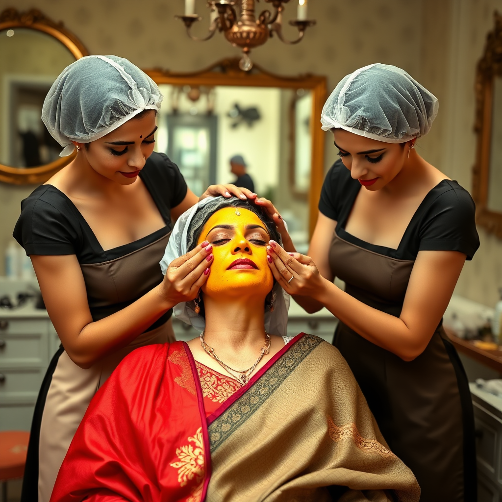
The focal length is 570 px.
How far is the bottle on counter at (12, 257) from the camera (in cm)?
330.1
